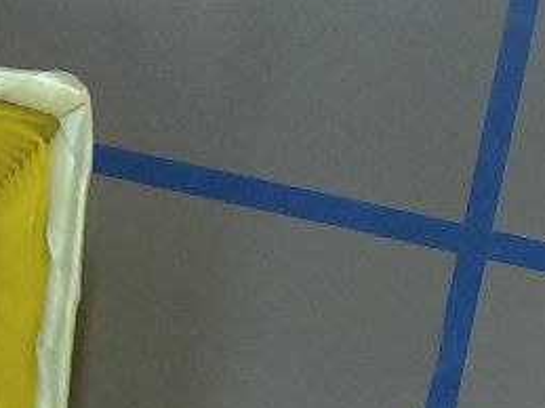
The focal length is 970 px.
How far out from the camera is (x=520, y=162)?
329 millimetres

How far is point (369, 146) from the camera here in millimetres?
328

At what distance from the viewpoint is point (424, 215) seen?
1.075ft

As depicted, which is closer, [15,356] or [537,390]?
[15,356]

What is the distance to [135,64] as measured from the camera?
0.327m

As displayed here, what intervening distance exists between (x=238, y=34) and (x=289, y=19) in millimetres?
18

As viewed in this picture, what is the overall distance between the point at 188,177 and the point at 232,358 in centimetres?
6.2

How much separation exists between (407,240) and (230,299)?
0.062 meters

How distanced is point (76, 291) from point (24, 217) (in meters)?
0.030

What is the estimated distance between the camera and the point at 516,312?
0.327 metres

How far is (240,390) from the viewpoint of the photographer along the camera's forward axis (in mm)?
323

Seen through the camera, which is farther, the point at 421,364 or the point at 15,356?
the point at 421,364

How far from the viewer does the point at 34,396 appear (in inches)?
9.78

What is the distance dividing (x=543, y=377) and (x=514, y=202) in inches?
2.33

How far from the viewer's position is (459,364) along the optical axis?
326 mm

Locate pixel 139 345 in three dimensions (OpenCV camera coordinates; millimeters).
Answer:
(-43, 47, 322)

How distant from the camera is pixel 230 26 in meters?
0.328

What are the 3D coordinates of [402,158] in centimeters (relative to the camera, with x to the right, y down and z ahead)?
(4.4, -1.5, 32.8)

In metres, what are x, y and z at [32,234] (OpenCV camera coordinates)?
(-0.064, 0.008, 0.260)

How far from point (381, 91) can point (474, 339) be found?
8.9cm
